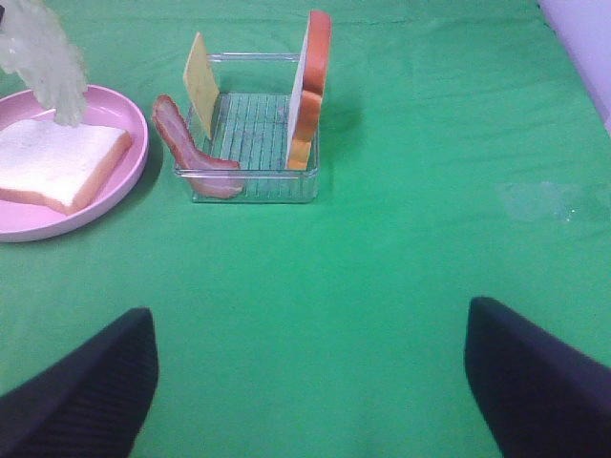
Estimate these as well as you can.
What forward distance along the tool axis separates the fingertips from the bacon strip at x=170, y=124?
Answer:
~32.7cm.
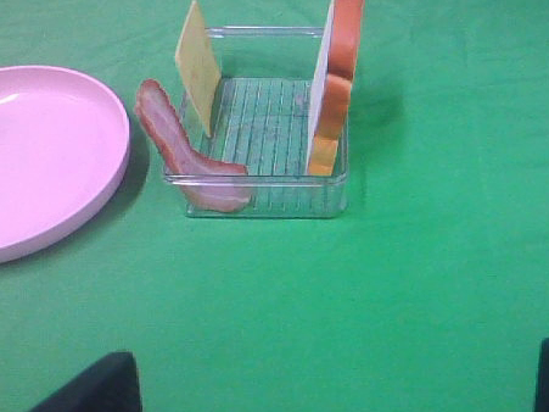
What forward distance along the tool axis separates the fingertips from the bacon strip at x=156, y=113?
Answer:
~32.5cm.
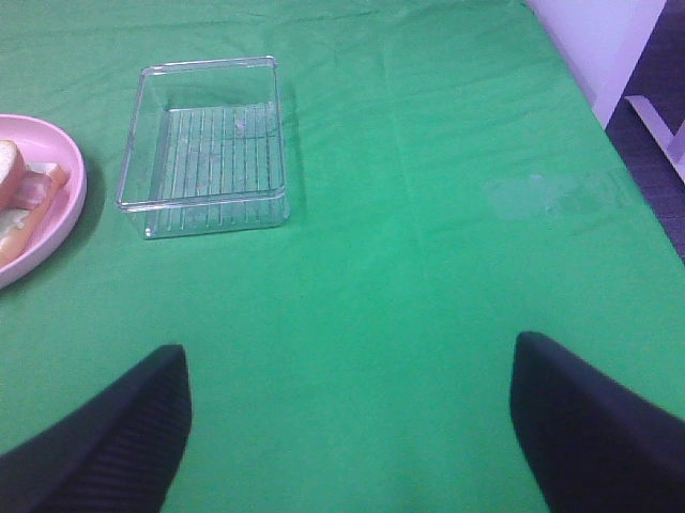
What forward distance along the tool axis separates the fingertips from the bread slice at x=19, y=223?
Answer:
~31.2cm.
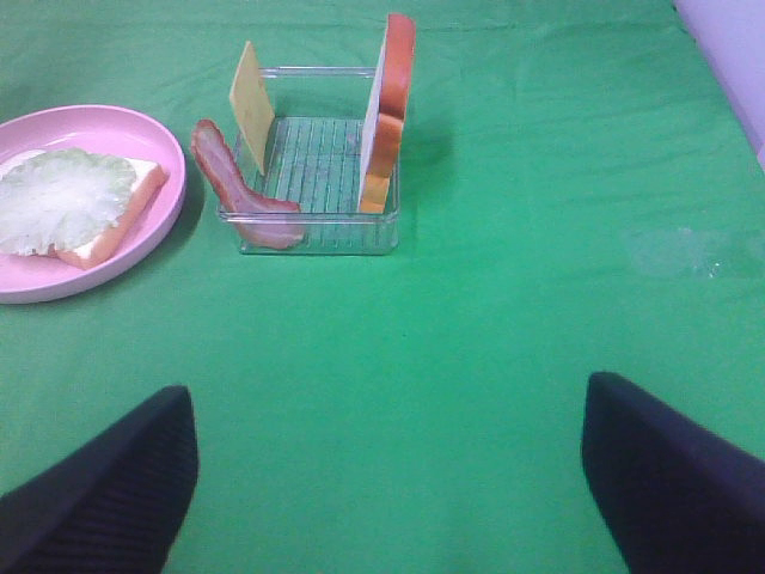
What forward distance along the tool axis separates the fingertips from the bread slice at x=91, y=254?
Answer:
~31.6cm.
